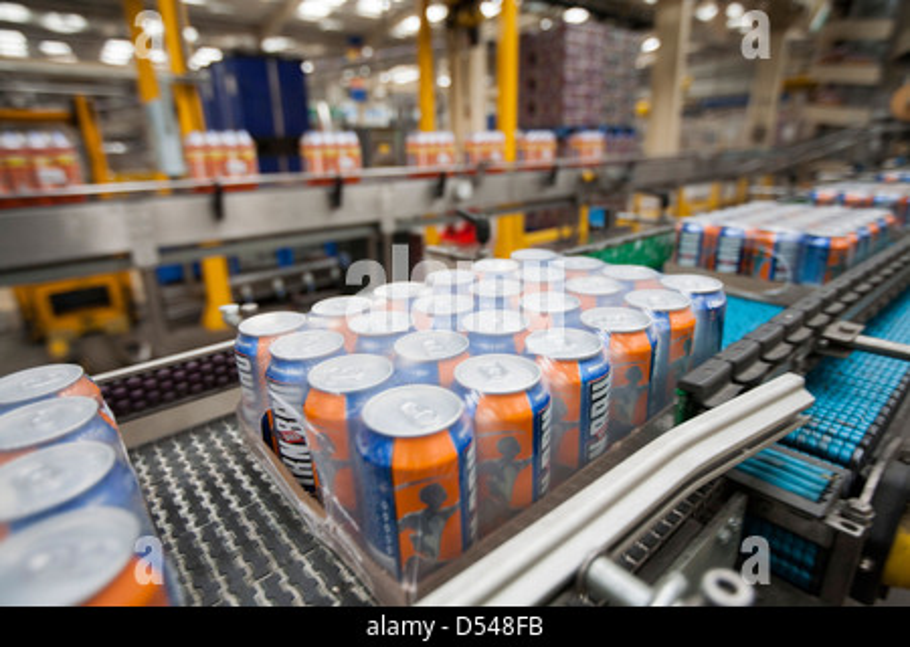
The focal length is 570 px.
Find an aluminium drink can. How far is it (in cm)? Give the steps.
Location: (417, 480)
Opposite edges: (415, 385), (419, 579)
Apparent span = sqrt((419 - 415)^2 + (579 - 385)^2) = 194 px
Real span: about 11.2 cm
Depth = focal length * real span / apparent span = 570 * 11.2 / 194 = 32.9 cm
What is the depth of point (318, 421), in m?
0.367
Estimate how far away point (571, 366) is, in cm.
39.9
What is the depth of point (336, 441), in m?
0.367
